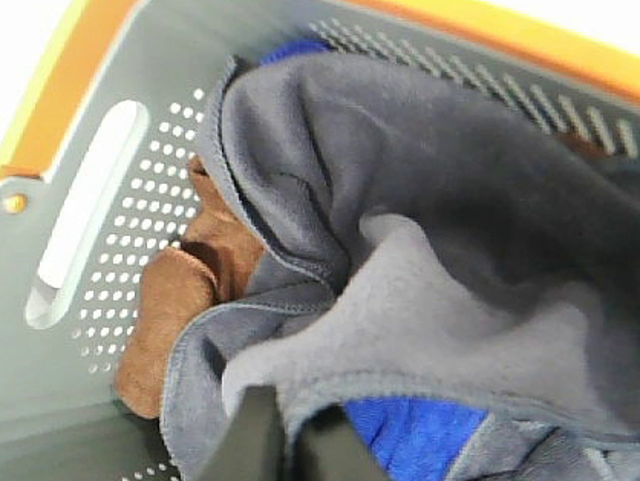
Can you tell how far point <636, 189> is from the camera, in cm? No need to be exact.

The camera is 30 cm from point <636, 189>.

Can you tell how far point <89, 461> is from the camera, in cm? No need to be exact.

The camera is 37 cm from point <89, 461>.

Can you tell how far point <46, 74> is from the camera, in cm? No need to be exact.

The camera is 29 cm from point <46, 74>.

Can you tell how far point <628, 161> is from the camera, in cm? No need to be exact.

The camera is 29 cm from point <628, 161>.

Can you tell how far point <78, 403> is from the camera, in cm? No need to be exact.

The camera is 39 cm from point <78, 403>.

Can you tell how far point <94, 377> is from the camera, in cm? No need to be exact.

The camera is 40 cm from point <94, 377>.

